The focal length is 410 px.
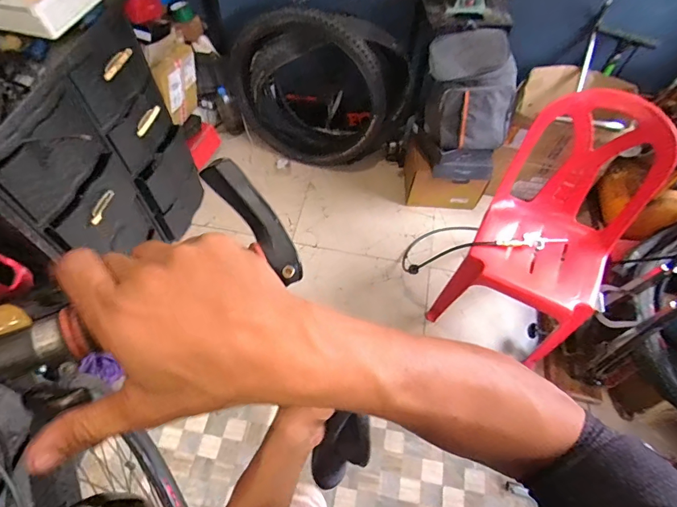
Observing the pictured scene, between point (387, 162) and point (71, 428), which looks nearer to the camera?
point (71, 428)

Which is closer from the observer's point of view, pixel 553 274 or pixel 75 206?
pixel 75 206

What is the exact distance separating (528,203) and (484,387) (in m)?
1.435

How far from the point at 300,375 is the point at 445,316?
151.7 cm

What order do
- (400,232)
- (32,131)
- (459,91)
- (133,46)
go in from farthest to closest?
(400,232) → (459,91) → (133,46) → (32,131)

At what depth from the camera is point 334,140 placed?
2.115 m

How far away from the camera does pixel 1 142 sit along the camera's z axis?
890 mm

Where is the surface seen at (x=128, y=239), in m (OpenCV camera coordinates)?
(-0.721, -0.048, 1.403)

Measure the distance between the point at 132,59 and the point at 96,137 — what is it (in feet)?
0.945

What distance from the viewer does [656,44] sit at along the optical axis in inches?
58.48

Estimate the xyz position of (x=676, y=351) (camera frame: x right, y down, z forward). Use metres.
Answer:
(0.984, 0.286, 1.189)

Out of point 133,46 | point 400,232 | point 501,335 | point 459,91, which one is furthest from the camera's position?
point 400,232

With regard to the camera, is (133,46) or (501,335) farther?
(501,335)

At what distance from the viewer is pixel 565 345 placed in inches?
57.46

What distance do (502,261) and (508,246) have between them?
0.083 m

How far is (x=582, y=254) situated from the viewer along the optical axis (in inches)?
51.15

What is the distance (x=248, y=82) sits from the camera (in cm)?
186.5

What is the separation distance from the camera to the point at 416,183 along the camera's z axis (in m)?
1.849

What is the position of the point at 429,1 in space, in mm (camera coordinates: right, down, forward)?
(320, -891, 1440)

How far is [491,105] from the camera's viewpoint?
1481 mm

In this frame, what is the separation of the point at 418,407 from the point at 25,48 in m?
1.269

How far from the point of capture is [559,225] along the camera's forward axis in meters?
1.337

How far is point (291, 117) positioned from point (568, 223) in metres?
1.359
